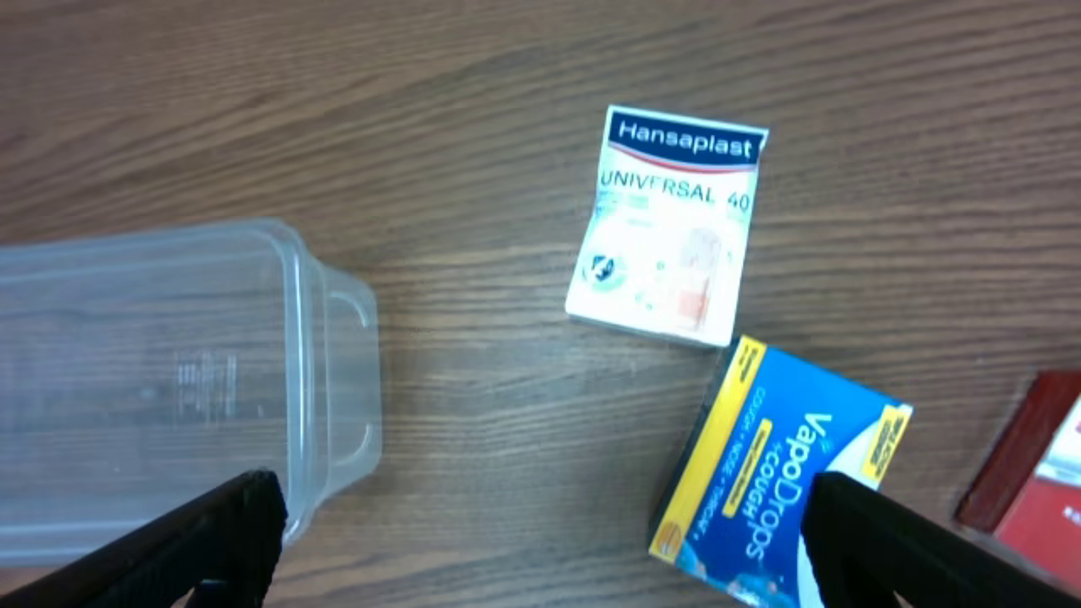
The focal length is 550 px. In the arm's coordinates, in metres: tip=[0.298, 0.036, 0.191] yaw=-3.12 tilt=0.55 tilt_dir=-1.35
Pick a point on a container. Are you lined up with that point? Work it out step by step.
Container: pixel (190, 338)
Where the gripper would land: (582, 409)
Offset right in the picture: about -0.238 m
Offset up in the picture: about 0.037 m
Picture right, in the arm's axes = (cos(yaw), sin(yaw)) = (cos(-3.12), sin(-3.12)) = (-1.000, -0.022)
Picture up, in the arm's axes = (-sin(yaw), cos(yaw)) = (0.022, -1.000)
Move = offset right * picture right + offset up * picture up = -0.238 * (-1.000, -0.022) + 0.037 * (0.022, -1.000) = (0.239, -0.032) m
Target = tip + move = (0.298, 0.036) + (0.239, -0.032) = (0.537, 0.004) m
Distance to move = sqrt(0.239^2 + (-0.032)^2) = 0.241 m
Lined up (within 0.02 m)? 0.241 >= 0.02, so no
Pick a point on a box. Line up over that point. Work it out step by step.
Box: pixel (794, 423)
Where the gripper would land: (582, 409)
Offset right in the picture: about 0.099 m
Offset up in the picture: about -0.002 m
Picture right, in the arm's axes = (cos(yaw), sin(yaw)) = (cos(-3.12), sin(-3.12)) = (-1.000, -0.022)
Picture up, in the arm's axes = (-sin(yaw), cos(yaw)) = (0.022, -1.000)
Move = offset right * picture right + offset up * picture up = 0.099 * (-1.000, -0.022) + (-0.002) * (0.022, -1.000) = (-0.099, 0.000) m
Target = tip + move = (0.298, 0.036) + (-0.099, 0.000) = (0.199, 0.036) m
Distance to move = sqrt((-0.099)^2 + 0.000^2) = 0.099 m
Already lined up (within 0.02 m)? 0.099 >= 0.02, so no
